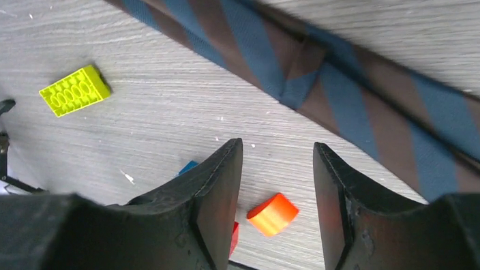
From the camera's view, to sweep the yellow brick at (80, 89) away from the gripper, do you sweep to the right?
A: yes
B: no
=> B
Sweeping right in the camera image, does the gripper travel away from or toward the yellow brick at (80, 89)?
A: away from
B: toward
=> A
